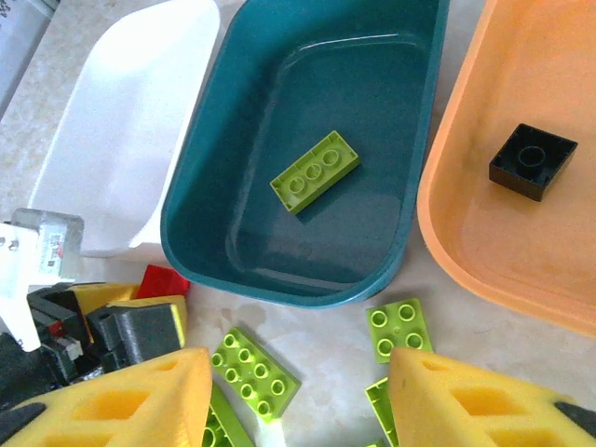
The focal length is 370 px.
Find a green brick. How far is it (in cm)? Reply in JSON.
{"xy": [396, 325], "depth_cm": 21.1}
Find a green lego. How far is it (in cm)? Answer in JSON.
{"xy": [331, 158], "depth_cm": 27.4}
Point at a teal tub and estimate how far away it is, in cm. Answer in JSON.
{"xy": [307, 69], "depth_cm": 32.5}
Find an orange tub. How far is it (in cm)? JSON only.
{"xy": [520, 251], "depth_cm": 21.1}
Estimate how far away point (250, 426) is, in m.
0.244
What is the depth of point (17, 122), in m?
0.526
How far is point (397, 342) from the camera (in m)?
0.208
